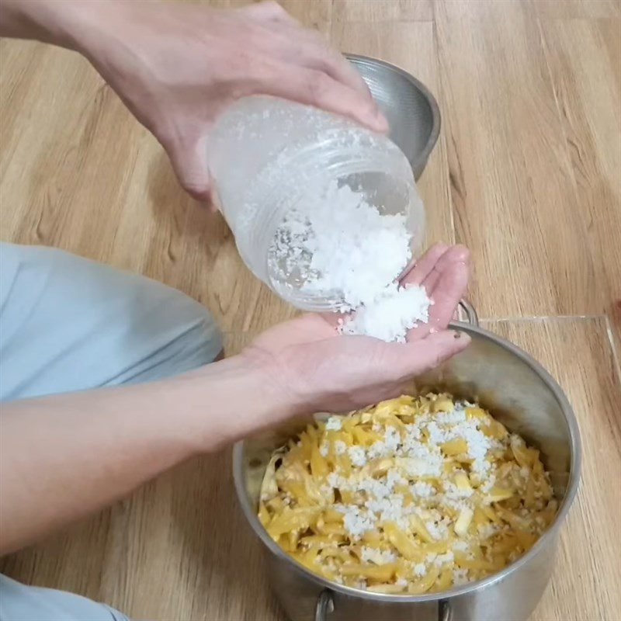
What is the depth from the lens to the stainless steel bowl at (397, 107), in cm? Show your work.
Edge pixels: (349, 54), (418, 179)
True size across the line of sight ≈ 22.3 cm
Apparent size = sqrt((418 - 349)^2 + (179 - 54)^2) = 143 px
Focal length ≈ 760 px
Depth = focal length * true size / apparent size = 760 * 22.3 / 143 = 118.5 cm
